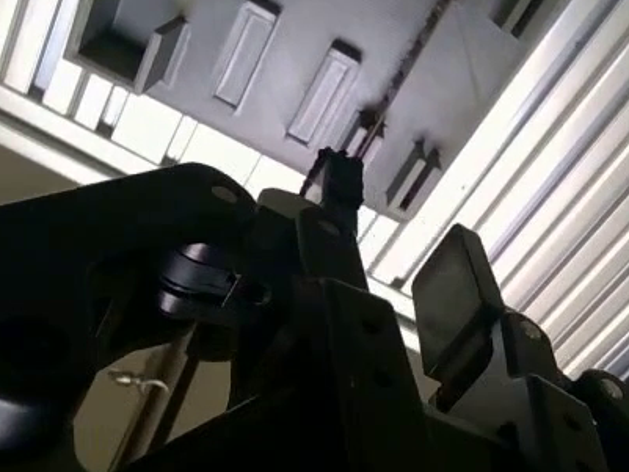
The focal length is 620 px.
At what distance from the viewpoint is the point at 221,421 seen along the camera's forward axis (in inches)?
3.03

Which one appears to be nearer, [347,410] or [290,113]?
[347,410]

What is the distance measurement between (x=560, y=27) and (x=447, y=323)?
24.4 cm

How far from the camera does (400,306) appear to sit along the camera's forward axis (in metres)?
0.40

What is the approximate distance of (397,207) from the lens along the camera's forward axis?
0.34 meters

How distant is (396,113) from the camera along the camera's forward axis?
0.33 m

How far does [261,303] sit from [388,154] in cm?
25.2

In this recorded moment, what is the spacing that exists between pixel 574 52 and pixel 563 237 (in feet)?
0.37

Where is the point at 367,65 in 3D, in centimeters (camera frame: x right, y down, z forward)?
(2.8, -8.9, 32.4)

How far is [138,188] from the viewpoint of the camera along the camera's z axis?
9.9cm

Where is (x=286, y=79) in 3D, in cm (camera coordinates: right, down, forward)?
(-1.4, -8.2, 33.1)

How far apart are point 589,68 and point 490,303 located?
0.25 meters

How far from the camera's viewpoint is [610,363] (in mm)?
411

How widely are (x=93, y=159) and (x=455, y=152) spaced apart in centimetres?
21.2

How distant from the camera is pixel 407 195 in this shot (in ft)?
1.12

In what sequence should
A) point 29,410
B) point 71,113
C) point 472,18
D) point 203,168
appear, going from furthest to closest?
point 71,113, point 472,18, point 203,168, point 29,410

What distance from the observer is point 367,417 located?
72 millimetres

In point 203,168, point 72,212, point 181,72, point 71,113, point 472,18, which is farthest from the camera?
point 71,113

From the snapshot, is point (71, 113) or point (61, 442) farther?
point (71, 113)

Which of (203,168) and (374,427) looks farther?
(203,168)

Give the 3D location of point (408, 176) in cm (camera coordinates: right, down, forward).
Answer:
(5.1, -3.2, 33.4)

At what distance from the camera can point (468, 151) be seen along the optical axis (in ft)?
1.15

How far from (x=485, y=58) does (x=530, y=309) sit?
0.556 ft
